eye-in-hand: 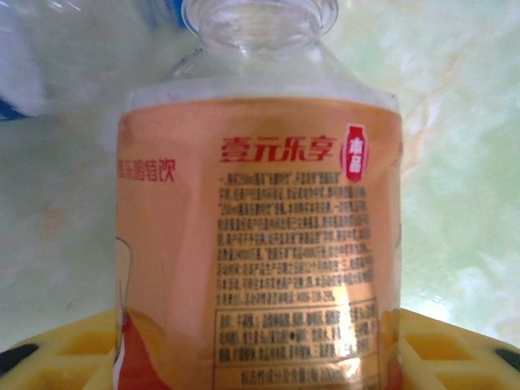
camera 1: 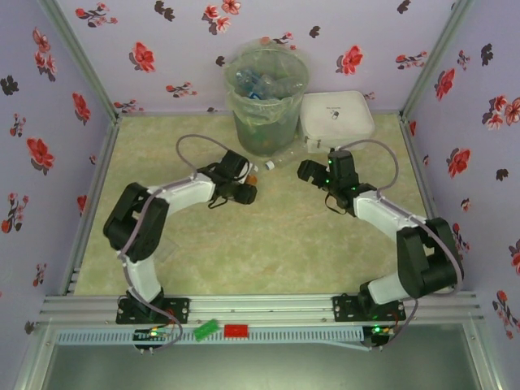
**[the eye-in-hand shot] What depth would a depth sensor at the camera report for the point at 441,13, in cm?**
14.5

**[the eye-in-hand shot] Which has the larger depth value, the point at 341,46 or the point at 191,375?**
point at 341,46

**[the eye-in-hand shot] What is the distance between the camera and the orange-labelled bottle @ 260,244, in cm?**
5.5

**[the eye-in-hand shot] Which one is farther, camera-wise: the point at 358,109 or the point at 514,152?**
point at 514,152

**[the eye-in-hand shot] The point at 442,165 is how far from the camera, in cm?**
14.2

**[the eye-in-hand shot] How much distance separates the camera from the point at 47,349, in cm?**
6.5

